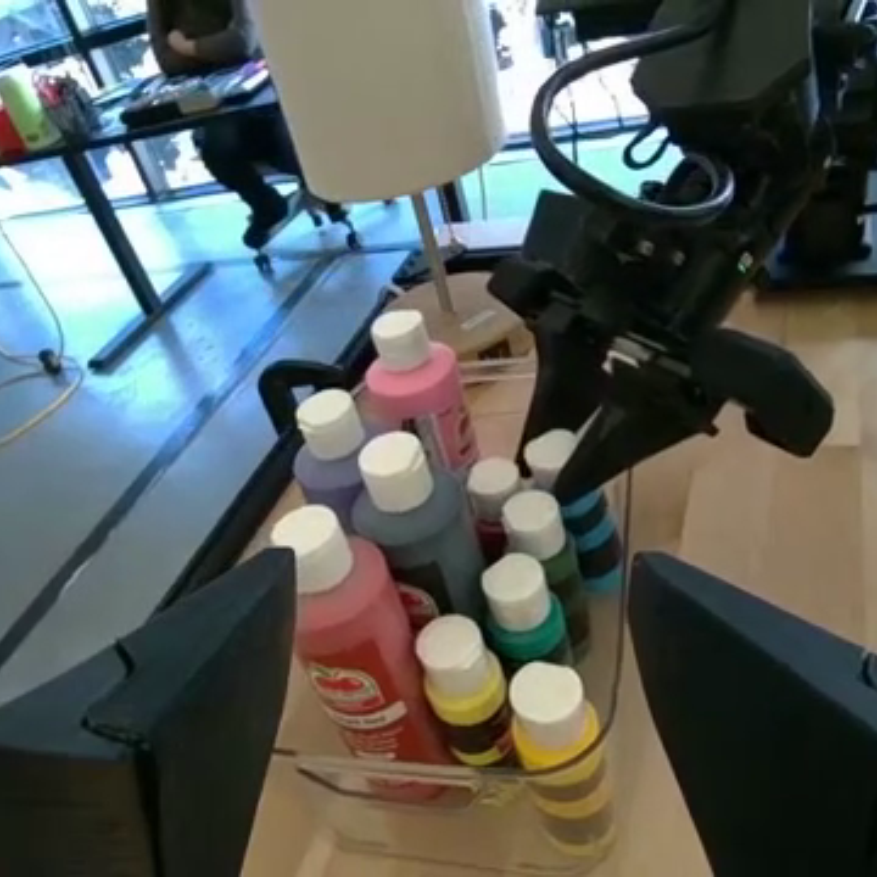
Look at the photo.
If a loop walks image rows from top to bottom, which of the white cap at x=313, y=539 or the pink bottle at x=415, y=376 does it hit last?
the white cap
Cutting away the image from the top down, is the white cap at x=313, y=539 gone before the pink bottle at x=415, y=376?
no
